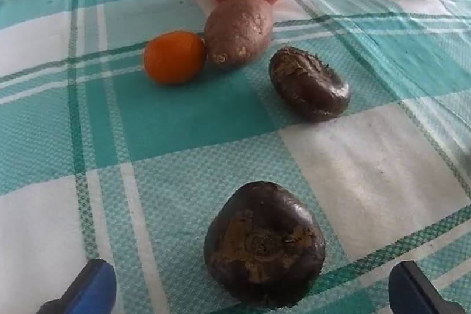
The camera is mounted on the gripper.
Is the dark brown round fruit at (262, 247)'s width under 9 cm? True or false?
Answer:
True.
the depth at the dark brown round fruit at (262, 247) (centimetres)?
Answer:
Around 10.9 cm.
